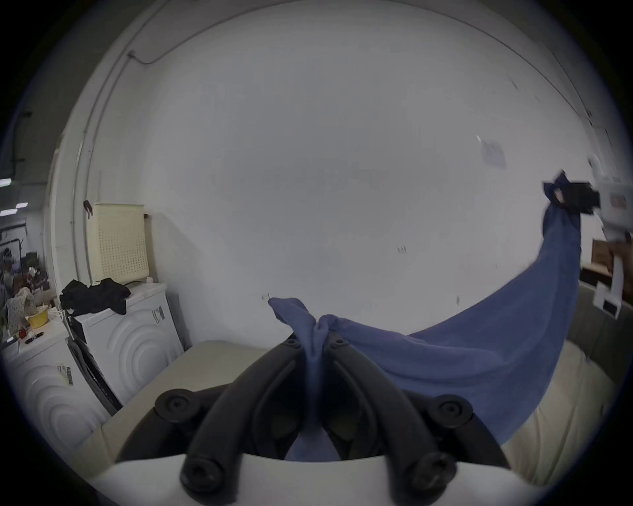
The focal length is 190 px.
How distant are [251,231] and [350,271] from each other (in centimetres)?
48.9

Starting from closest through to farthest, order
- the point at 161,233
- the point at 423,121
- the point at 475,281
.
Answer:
the point at 423,121 → the point at 475,281 → the point at 161,233

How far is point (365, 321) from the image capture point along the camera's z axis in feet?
2.716

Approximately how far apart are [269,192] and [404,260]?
2.210ft

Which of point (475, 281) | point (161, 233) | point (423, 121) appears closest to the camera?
point (423, 121)

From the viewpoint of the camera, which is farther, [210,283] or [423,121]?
[210,283]

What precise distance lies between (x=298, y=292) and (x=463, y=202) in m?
0.914

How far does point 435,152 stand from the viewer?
0.685 meters

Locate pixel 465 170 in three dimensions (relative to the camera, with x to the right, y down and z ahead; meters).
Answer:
(0.740, -0.418, 0.676)

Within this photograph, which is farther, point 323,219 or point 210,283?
point 210,283

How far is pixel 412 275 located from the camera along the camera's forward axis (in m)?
0.780

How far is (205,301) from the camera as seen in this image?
91.9 centimetres

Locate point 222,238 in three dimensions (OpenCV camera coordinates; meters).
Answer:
(-0.468, -0.078, 0.851)

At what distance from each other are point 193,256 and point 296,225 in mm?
610

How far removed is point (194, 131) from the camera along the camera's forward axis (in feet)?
2.539

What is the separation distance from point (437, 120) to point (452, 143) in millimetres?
139

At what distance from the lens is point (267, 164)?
77.5cm

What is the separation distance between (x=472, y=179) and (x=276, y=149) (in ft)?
3.207

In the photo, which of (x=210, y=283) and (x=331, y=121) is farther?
(x=210, y=283)

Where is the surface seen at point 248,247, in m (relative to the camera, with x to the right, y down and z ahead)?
(-0.323, -0.031, 0.842)

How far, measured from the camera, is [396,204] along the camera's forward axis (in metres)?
0.746

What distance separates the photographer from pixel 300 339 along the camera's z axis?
10.3 centimetres

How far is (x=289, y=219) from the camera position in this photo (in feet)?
2.637
